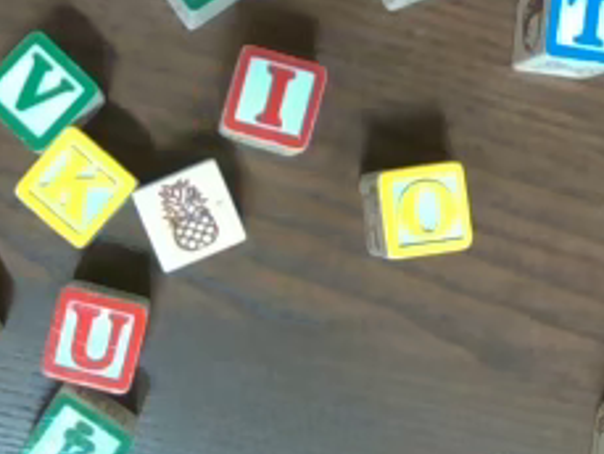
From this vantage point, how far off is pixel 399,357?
roughly 327 millimetres
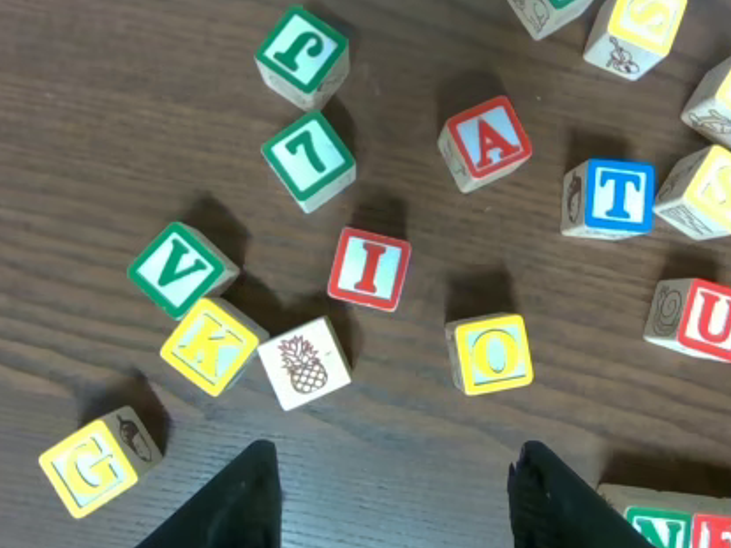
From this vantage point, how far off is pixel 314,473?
roughly 265 millimetres
